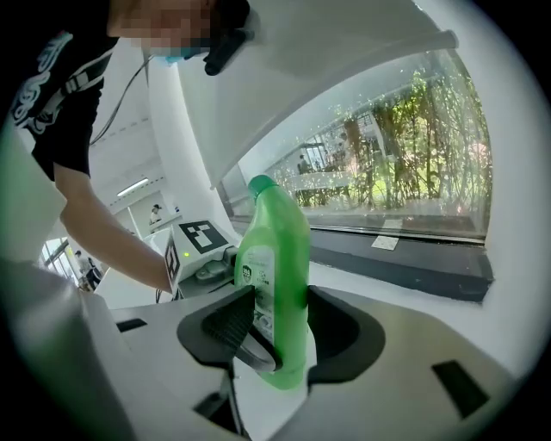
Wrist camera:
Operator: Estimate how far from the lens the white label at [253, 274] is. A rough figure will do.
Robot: 0.10 m
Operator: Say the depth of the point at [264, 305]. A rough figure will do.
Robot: 0.09 m
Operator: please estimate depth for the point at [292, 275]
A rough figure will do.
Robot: 0.09 m
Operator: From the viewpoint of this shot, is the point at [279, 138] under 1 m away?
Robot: yes
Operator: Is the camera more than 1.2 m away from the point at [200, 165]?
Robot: no
